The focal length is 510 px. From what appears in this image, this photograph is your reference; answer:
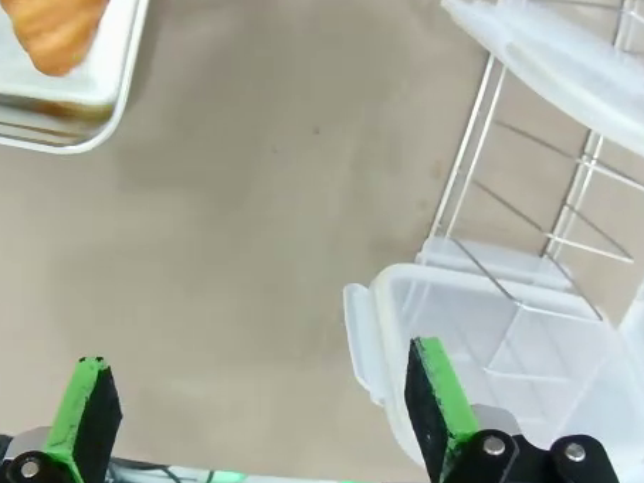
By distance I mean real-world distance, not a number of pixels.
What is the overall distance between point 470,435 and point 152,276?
0.258m

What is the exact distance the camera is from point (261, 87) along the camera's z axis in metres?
0.274

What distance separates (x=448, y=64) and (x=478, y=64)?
0.019m

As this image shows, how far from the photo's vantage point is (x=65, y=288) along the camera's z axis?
12.19 inches

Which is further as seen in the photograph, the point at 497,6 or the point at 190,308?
the point at 190,308

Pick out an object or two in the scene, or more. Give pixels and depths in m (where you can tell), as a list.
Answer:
- table [246,182]: 0.297 m
- lid [586,71]

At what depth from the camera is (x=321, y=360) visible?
36.2 centimetres

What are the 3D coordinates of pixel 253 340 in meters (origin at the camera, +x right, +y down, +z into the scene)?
(-0.046, 0.068, 0.346)

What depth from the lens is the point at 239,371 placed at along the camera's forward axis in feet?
1.171

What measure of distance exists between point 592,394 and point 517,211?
128 mm

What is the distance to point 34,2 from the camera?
20.0 centimetres

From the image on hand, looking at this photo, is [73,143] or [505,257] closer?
[73,143]

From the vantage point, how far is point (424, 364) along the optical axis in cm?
12.2

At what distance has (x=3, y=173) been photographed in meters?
0.270

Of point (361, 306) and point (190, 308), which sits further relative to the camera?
point (190, 308)

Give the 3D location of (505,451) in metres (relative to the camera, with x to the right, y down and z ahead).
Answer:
(0.036, 0.040, 0.090)

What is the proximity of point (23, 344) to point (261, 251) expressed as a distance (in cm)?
19.0

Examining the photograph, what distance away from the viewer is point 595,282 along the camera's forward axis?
36.7 centimetres
